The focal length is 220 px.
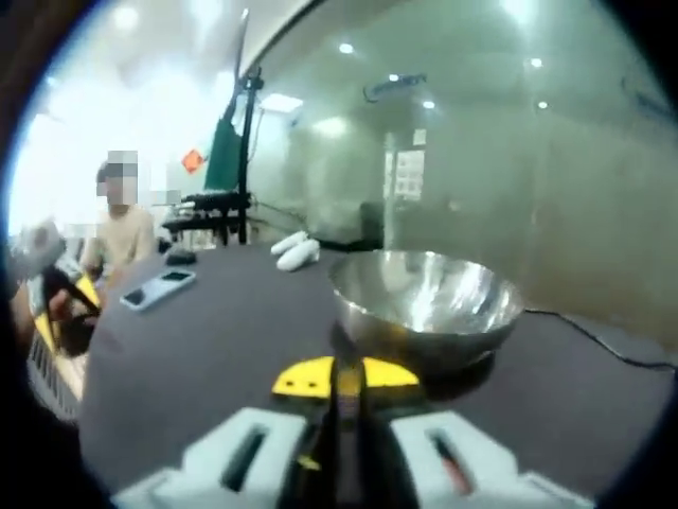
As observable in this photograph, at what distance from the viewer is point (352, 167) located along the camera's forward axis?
2.361 feet

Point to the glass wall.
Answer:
(507, 170)

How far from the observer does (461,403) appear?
0.499 ft

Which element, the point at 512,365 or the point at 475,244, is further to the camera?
the point at 475,244

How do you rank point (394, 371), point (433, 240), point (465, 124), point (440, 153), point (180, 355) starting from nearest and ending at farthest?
point (394, 371) < point (180, 355) < point (465, 124) < point (440, 153) < point (433, 240)

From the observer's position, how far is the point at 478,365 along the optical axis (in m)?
0.200

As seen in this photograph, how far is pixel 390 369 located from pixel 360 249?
22.99 inches

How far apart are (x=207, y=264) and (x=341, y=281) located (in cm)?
40.0

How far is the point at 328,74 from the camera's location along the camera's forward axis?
704 mm

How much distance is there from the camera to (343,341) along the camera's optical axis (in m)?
0.248

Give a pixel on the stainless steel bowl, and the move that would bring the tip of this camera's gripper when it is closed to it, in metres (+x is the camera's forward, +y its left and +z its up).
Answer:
(424,308), offset (0.126, -0.081, -0.006)

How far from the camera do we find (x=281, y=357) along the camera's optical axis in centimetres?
21.0

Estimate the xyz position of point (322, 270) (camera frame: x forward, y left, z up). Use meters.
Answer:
(0.482, 0.055, -0.029)

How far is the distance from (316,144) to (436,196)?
0.576 metres

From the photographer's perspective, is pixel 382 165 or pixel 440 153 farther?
pixel 382 165

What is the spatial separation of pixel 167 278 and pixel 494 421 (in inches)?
21.31

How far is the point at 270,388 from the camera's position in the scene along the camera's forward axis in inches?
6.55

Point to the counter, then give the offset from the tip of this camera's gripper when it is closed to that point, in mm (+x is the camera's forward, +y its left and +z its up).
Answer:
[211, 330], offset (105, 184, -37)

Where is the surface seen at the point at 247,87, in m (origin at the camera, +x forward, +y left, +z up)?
(0.638, 0.408, 0.687)

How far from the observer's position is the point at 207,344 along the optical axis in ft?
0.673
